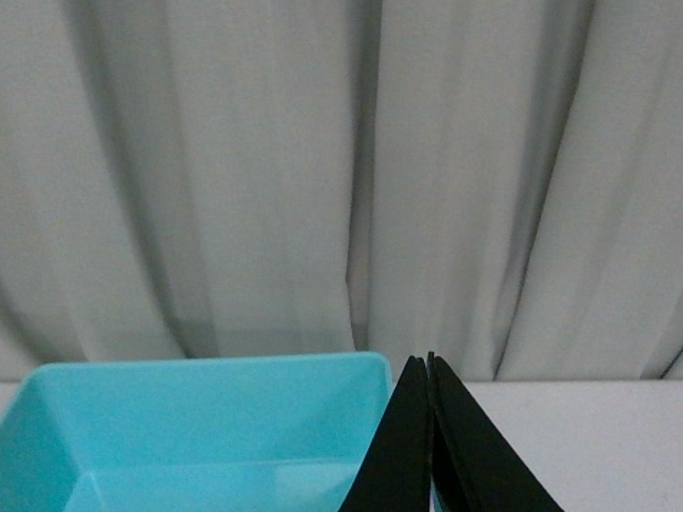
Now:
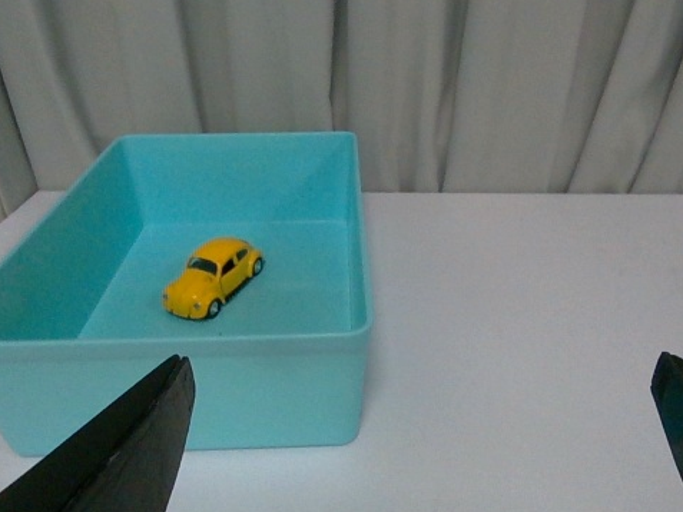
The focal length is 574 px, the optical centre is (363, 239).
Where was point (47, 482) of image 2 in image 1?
on the gripper
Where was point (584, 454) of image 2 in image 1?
out of view
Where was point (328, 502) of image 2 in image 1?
out of view
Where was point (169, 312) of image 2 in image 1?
hidden
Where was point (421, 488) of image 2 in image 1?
out of view
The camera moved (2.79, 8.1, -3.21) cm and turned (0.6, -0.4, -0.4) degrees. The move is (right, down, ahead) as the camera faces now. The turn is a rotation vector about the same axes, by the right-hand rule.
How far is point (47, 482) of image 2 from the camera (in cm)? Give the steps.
Match in image 1: it moves with the camera, so can't triangulate
Estimated depth ~ 6.9 cm
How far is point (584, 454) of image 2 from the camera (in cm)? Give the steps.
Match in image 1: out of view, so can't triangulate
Estimated depth ~ 39.0 cm
